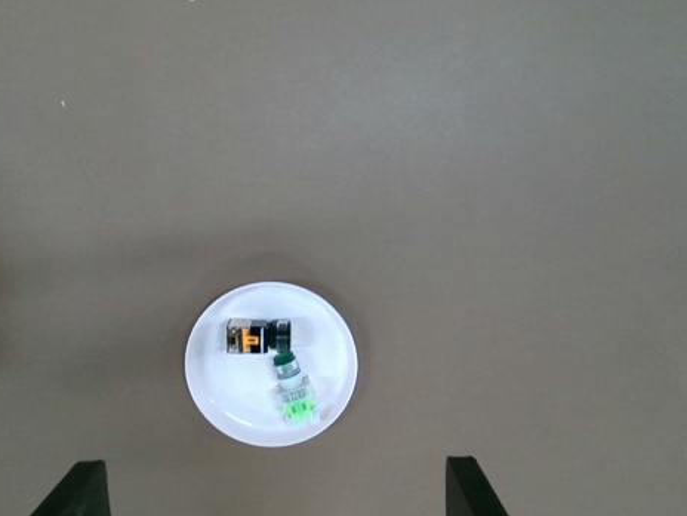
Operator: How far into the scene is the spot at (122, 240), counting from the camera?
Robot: 593 mm
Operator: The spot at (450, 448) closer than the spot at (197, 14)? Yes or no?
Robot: No
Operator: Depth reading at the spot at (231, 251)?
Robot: 603 mm
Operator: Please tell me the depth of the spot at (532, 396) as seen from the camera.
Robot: 654 mm
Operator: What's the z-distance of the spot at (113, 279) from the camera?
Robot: 599 mm
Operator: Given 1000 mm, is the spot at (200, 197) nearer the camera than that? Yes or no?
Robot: Yes
